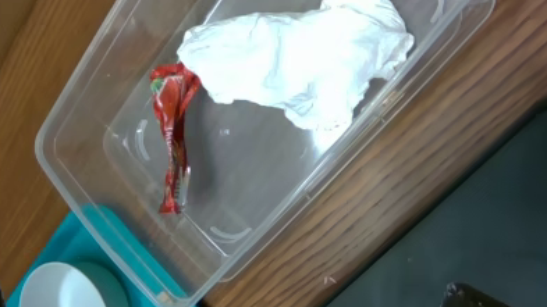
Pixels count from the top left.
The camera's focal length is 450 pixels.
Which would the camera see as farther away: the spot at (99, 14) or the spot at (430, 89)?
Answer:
The spot at (99, 14) lies farther out.
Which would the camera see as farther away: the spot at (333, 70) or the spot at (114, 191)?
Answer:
The spot at (114, 191) lies farther out.
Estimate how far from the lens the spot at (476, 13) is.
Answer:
About 33.2 centimetres from the camera.
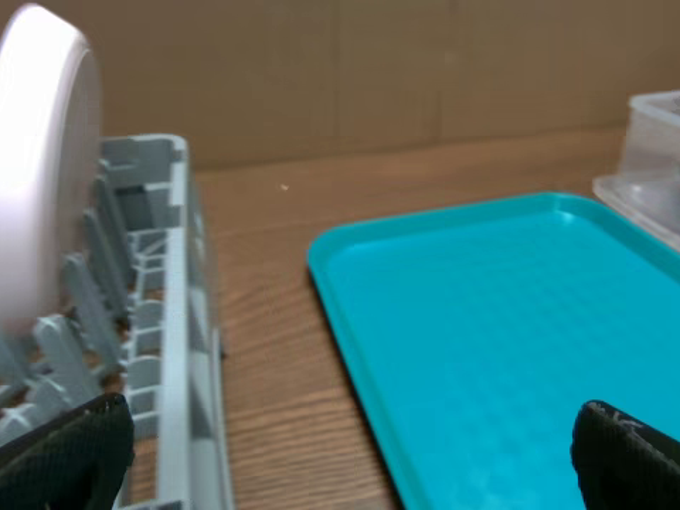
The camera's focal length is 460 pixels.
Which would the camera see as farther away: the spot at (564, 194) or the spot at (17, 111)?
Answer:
The spot at (564, 194) lies farther out.
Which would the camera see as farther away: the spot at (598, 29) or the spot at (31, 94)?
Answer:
The spot at (598, 29) lies farther out.
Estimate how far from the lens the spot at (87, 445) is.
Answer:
About 8.1 centimetres from the camera.
